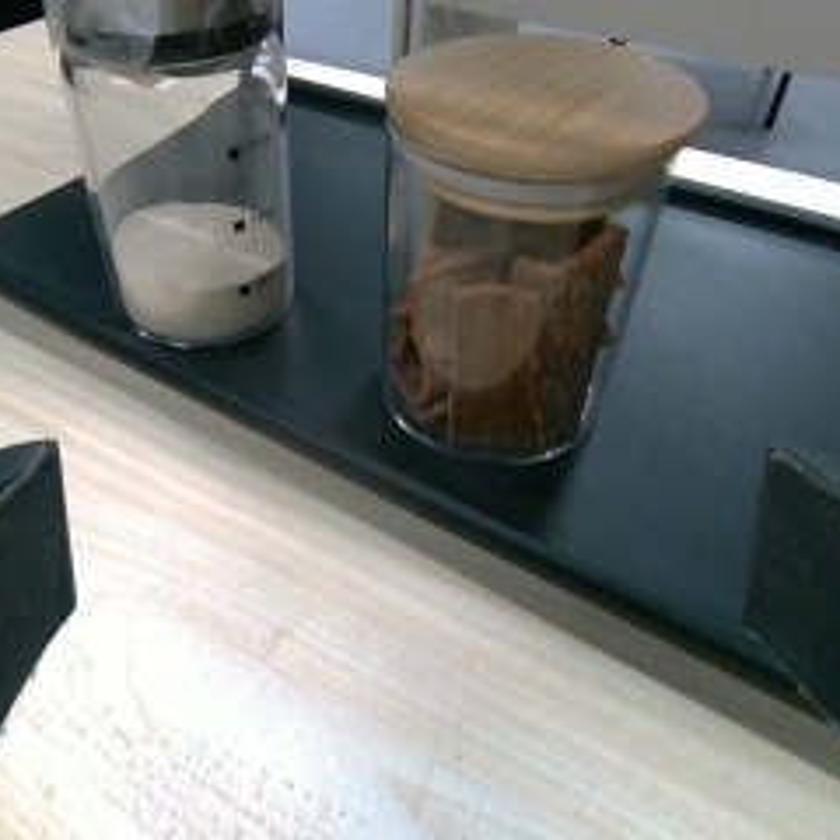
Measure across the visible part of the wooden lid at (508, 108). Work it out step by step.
Physical span ~ 6.4 cm
Edges: (390, 108), (705, 108)
Apparent span = 705 - 390 = 315 px
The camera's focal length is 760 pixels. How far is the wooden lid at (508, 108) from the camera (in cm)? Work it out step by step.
Depth = focal length * physical span / apparent span = 760 * 6.4 / 315 = 15.4 cm
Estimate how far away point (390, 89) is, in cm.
16.5
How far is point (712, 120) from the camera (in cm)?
193.2
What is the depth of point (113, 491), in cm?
20.9
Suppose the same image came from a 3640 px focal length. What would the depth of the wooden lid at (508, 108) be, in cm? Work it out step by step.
Depth = focal length * physical span / apparent span = 3640 * 6.4 / 315 = 74.0 cm
